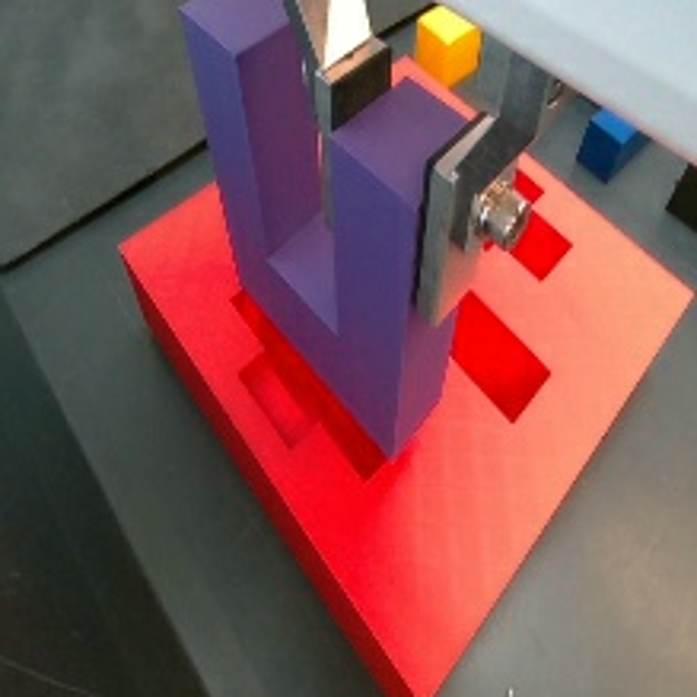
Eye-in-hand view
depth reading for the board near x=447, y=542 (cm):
20.9
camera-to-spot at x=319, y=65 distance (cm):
12.9
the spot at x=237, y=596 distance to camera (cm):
24.7
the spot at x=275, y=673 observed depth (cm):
23.2
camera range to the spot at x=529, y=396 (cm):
27.1
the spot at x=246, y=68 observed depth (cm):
15.8
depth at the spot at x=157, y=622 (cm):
23.2
